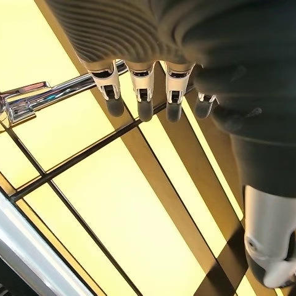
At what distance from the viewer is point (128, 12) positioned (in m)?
0.06

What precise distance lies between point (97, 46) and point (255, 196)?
0.09 metres

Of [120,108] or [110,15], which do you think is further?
[120,108]

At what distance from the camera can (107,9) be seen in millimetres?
64

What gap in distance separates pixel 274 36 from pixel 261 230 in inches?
2.99

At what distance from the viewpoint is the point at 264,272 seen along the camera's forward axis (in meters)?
0.10

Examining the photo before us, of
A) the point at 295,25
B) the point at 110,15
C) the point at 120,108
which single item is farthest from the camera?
the point at 120,108

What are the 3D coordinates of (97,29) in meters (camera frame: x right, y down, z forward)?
(-0.018, -0.042, 0.072)

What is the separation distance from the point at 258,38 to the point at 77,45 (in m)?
0.07

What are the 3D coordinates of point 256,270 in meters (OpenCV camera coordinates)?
(0.059, 0.067, 0.101)

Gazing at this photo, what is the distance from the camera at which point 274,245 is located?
8.4 centimetres

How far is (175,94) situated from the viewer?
159 mm

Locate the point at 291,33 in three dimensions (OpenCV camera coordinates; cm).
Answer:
(3.3, -2.6, 4.4)

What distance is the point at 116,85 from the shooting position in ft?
0.45

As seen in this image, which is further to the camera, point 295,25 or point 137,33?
point 137,33

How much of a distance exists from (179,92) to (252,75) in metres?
0.10

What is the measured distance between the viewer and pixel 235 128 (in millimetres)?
64

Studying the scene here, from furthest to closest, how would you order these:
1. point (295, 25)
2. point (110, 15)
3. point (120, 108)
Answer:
point (120, 108) > point (110, 15) > point (295, 25)

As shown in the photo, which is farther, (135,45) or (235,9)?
(135,45)

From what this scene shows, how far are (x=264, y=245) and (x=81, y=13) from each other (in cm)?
12.0

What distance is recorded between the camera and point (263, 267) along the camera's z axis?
0.315 ft

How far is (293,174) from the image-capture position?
63 millimetres
